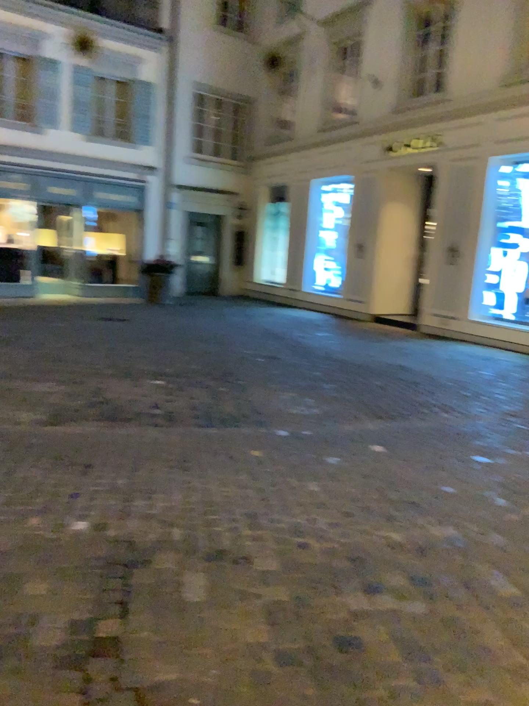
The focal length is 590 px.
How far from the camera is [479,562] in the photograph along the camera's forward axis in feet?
8.50

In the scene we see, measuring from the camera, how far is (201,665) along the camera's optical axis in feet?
6.24

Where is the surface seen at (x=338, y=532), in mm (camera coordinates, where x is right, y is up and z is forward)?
(362, -896, 2809)

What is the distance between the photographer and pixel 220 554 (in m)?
2.54

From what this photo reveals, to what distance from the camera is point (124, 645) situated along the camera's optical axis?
197cm

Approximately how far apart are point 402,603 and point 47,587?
137 centimetres

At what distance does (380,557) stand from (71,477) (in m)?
1.75

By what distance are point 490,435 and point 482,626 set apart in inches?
96.3

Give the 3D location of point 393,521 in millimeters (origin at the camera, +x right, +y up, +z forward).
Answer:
(659, -887, 2957)

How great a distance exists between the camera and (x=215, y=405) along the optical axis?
4.98 m

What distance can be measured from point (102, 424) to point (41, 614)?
2.27 m

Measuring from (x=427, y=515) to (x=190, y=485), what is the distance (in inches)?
50.5

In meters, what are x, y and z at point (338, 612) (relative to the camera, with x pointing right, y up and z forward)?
(0.28, -1.00, 2.20)

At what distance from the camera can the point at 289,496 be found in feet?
10.5

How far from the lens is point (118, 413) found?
458 cm

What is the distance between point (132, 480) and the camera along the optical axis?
130 inches

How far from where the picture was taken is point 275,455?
12.7 feet
